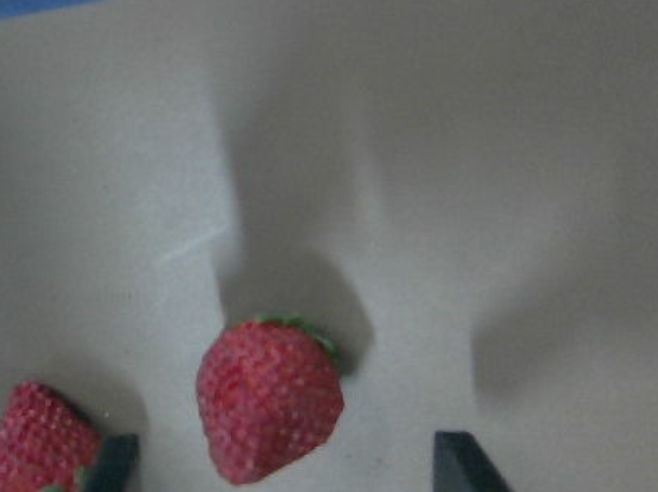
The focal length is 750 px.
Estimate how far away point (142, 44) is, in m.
0.158
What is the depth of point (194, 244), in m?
0.170
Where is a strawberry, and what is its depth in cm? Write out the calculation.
Pixel: (270, 401)
Opposite edges: (251, 322), (287, 463)
Size in the image = √((287 - 251)² + (463 - 322)²) = 146 px
Physical size ≈ 2.9 cm
Depth = focal length × physical size / size in the image = 750 × 2.9 / 146 = 14.9 cm
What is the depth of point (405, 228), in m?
0.156
